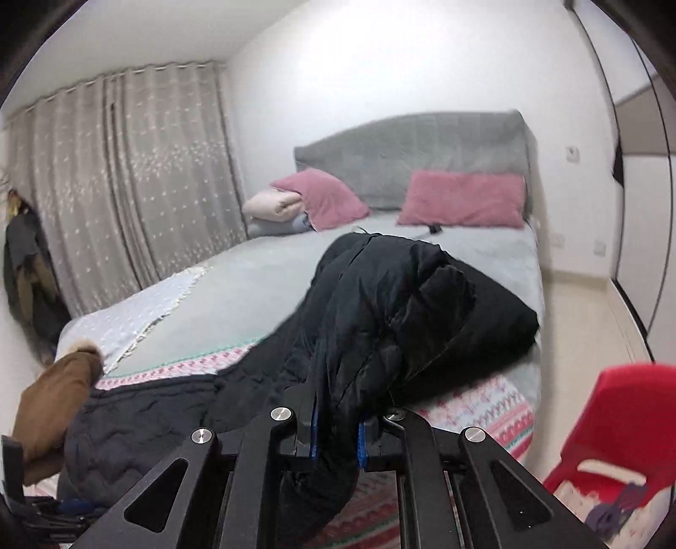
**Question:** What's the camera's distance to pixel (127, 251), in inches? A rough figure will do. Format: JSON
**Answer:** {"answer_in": 68}

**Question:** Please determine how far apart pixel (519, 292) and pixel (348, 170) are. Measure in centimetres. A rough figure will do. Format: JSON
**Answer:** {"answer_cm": 159}

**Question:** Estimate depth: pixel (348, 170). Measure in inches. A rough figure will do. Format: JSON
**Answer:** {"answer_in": 69}

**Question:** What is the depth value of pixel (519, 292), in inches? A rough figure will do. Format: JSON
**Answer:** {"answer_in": 20}

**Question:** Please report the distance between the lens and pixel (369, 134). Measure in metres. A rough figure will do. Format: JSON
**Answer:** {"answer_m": 1.57}

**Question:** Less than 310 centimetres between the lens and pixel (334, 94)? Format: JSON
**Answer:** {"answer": true}

